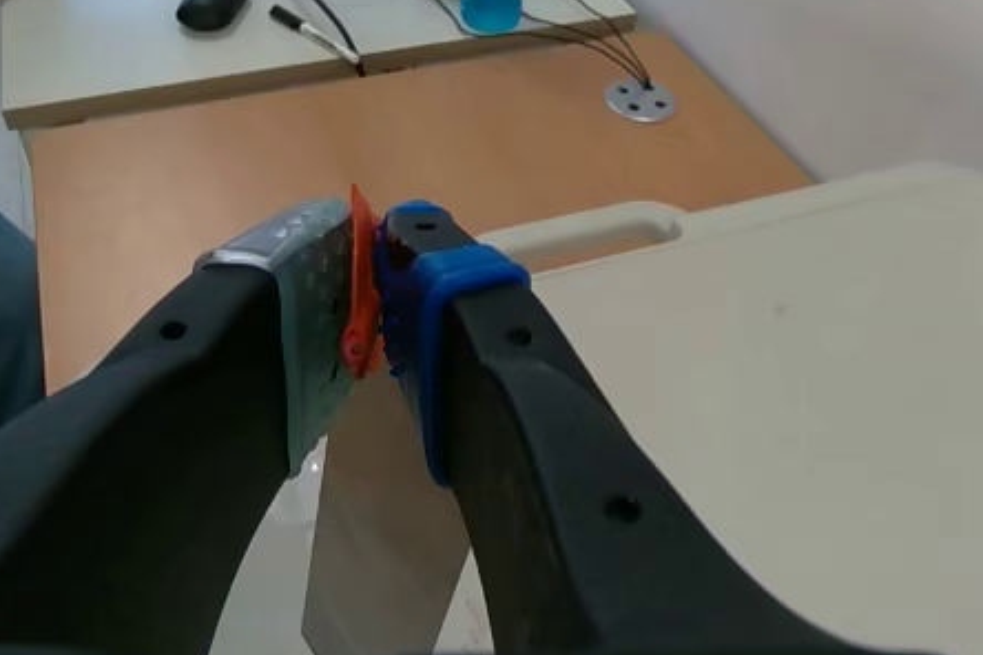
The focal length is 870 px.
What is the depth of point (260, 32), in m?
0.94
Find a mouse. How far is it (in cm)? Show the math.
Pixel: (213, 3)
Opposite edges: (180, 6), (242, 6)
Size in the image = 242 - 180 = 62 px
Physical size ≈ 6.5 cm
Depth = focal length × physical size / size in the image = 870 × 6.5 / 62 = 91.2 cm
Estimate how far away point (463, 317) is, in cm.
9.6
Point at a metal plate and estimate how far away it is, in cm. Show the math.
Pixel: (636, 102)
Opposite edges: (604, 95), (676, 107)
Size in the image = √((676 - 604)² + (107 - 95)²) = 73 px
Physical size ≈ 7.6 cm
Depth = focal length × physical size / size in the image = 870 × 7.6 / 73 = 90.6 cm
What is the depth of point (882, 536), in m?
0.34
